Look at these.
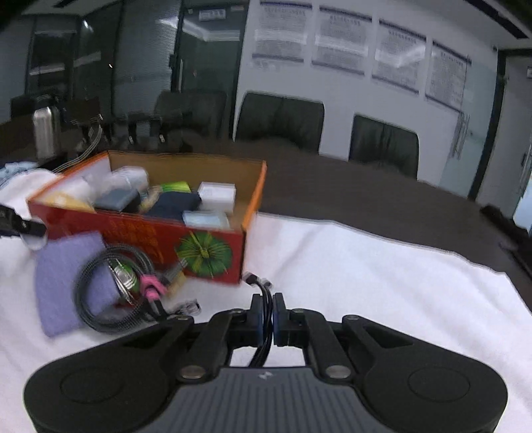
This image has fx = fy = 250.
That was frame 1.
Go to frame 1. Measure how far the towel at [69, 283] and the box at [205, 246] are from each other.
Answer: 15.0 centimetres.
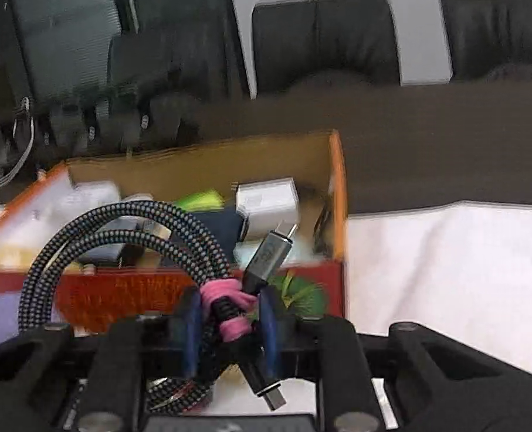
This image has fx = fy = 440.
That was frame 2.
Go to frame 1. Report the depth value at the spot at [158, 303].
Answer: 18.3 centimetres.
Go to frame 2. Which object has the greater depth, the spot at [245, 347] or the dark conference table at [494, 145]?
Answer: The dark conference table at [494, 145].
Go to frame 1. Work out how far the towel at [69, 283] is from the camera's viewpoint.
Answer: 18.5 centimetres.
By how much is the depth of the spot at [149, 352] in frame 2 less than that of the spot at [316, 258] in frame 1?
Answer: 21.7 centimetres.
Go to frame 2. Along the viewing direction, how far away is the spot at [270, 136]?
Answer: 69.1 centimetres.
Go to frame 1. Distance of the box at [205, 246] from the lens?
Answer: 22.7 centimetres.
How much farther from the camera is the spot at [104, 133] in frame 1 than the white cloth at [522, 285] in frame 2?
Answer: 26.4 centimetres.
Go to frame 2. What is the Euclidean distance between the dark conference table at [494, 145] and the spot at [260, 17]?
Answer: 102.7 centimetres.
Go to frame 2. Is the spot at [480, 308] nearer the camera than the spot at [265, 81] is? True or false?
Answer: True.
